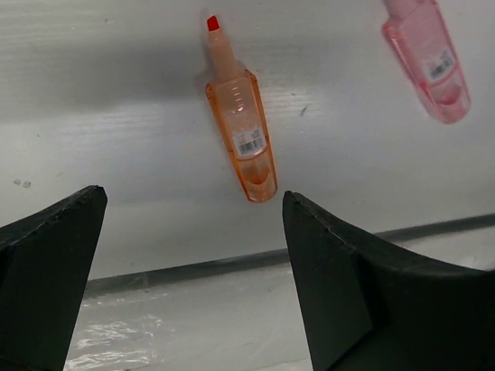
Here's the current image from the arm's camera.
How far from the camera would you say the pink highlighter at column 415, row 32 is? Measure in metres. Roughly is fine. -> Around 0.18 metres.
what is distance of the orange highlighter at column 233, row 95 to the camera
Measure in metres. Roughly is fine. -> Around 0.18 metres.
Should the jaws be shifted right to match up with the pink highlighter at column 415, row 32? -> Yep.
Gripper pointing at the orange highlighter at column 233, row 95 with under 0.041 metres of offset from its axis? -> Yep.
